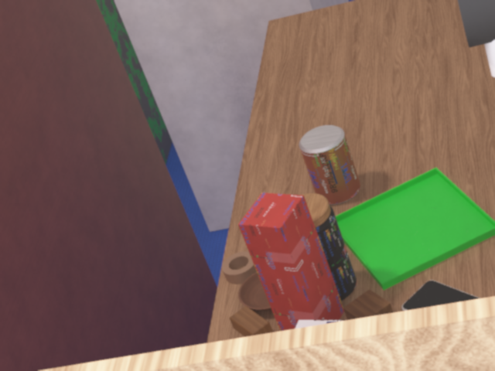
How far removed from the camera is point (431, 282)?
5.353 ft

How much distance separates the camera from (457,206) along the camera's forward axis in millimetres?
1762

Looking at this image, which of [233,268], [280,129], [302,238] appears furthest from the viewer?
[280,129]

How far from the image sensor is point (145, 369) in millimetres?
866

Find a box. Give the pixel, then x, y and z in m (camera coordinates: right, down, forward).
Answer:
(290,260), at (0.056, 0.098, 1.528)

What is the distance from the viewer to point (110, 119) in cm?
247.3

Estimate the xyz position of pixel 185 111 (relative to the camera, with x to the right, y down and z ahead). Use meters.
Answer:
(-0.167, -0.198, 3.138)

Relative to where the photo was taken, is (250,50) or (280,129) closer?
(280,129)

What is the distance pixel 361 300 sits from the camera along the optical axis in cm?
158.7

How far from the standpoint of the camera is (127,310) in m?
2.36

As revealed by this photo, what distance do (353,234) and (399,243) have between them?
83 mm

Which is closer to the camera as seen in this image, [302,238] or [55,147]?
[302,238]

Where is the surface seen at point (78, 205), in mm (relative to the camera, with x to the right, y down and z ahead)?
(-321, 39, 2222)

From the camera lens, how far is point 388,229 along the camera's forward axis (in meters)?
1.77

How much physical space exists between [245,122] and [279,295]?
1585 mm

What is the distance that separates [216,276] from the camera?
319.1cm

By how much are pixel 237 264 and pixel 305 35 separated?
73.0cm

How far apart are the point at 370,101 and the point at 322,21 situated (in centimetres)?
37.7
